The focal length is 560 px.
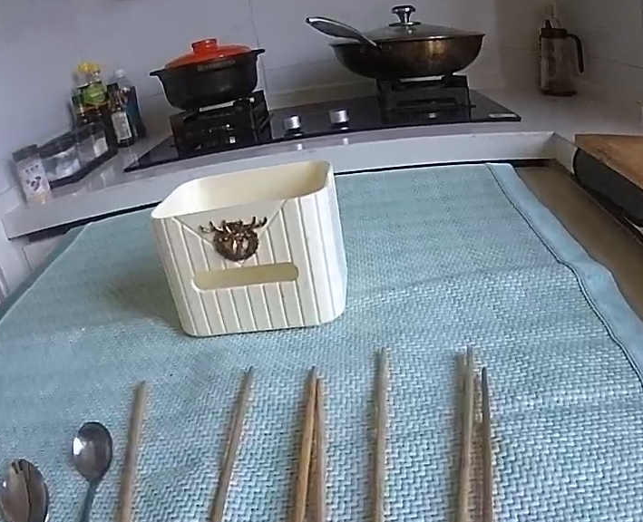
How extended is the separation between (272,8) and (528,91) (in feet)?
2.239

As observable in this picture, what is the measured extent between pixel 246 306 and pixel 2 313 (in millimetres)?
425

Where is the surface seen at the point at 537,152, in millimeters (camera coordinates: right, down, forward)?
(365, -201, 902)

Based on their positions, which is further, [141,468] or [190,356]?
[190,356]

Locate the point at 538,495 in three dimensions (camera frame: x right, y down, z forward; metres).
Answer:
(0.135, 0.137, 0.300)

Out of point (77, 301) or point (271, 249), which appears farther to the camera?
point (77, 301)

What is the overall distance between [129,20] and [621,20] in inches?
47.43

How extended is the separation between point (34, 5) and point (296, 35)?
677 millimetres

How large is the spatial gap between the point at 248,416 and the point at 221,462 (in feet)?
0.173

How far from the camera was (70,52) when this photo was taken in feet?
4.427

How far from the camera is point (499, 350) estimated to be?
1.475 ft

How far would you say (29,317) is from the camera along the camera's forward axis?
0.665 metres

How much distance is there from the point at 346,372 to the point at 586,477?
0.206 m

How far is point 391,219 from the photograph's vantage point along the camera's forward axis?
0.749 m

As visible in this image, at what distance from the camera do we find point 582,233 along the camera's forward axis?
64.8 cm

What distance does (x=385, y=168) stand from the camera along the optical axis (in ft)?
3.072

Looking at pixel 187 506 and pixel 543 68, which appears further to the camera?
pixel 543 68

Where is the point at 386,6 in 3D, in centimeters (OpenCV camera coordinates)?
(16.7, -68.2, 136.1)

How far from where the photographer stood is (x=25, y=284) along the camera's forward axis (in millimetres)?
793

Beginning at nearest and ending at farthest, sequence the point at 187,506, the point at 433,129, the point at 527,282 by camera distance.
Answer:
the point at 187,506 < the point at 527,282 < the point at 433,129

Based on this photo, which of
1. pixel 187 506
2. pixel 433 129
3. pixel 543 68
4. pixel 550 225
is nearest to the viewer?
pixel 187 506

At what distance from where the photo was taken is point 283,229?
1.580 ft

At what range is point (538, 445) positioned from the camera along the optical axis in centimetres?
33.7
